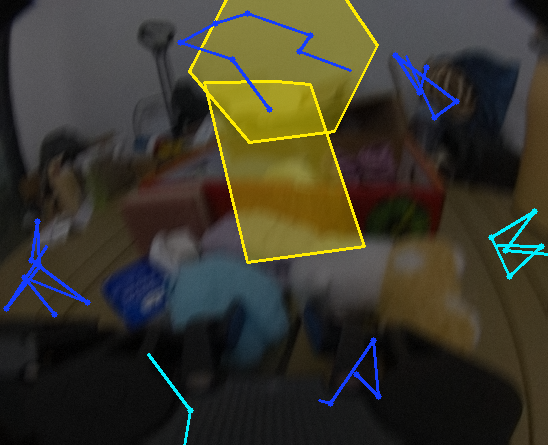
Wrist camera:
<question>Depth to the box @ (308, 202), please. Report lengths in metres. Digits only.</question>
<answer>0.208</answer>
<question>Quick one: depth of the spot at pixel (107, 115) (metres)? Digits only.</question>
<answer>1.079</answer>
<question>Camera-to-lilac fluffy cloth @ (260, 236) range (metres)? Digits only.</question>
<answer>0.200</answer>
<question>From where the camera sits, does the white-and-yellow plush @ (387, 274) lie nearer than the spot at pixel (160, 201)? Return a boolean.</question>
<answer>True</answer>
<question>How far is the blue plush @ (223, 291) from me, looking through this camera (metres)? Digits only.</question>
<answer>0.152</answer>
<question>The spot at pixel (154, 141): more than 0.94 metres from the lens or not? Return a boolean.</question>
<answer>False</answer>
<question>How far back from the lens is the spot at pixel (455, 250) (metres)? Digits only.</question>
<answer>0.132</answer>
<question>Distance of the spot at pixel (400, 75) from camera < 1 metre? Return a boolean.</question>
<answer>True</answer>
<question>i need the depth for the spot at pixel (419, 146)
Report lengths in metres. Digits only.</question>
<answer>0.436</answer>
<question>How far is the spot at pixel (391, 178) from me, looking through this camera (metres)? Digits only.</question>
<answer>0.322</answer>
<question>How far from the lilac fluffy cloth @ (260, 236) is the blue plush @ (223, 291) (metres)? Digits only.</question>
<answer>0.063</answer>
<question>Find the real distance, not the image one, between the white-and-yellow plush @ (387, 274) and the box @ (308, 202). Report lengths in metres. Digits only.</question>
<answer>0.097</answer>
